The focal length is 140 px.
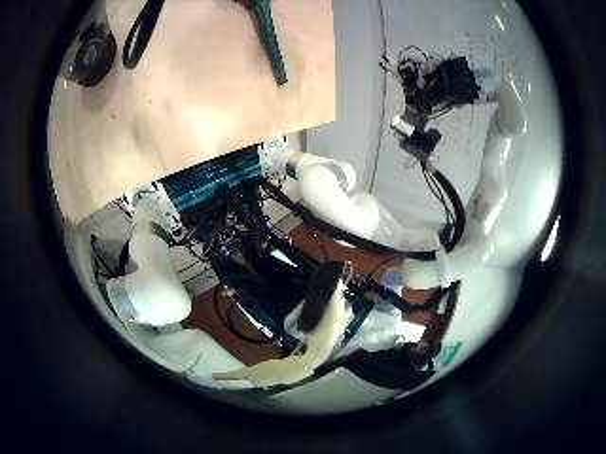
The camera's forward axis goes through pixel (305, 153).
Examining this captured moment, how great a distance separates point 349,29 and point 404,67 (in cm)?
104.2

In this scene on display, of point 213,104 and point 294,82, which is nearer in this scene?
point 213,104

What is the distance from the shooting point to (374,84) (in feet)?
3.080

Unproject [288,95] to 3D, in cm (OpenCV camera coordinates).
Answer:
(-5.8, -20.5, 48.4)

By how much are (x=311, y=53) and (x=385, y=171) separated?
3.391ft

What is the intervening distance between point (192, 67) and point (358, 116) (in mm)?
1126

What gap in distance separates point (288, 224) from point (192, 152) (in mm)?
1678

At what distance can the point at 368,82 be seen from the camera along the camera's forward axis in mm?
963

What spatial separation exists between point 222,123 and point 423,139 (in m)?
0.475

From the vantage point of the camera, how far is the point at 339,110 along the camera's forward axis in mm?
1215

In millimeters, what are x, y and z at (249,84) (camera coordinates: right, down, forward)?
(-159, -196, 365)

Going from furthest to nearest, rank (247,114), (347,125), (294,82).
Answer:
(347,125) → (294,82) → (247,114)

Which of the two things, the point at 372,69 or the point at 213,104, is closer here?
the point at 213,104

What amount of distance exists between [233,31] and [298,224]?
1889mm

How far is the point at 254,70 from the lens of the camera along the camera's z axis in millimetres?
366

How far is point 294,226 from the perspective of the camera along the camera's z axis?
1681 millimetres

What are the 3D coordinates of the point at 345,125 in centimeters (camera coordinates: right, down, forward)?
(35.5, -24.4, 122.6)

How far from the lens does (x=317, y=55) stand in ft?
1.768

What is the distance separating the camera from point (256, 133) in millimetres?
427

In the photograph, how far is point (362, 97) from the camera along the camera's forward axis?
3.403 feet

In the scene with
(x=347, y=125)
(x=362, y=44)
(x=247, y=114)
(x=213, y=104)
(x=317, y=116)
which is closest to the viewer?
(x=213, y=104)

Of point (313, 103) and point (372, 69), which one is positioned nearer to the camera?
point (313, 103)

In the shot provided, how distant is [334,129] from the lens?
1319 mm
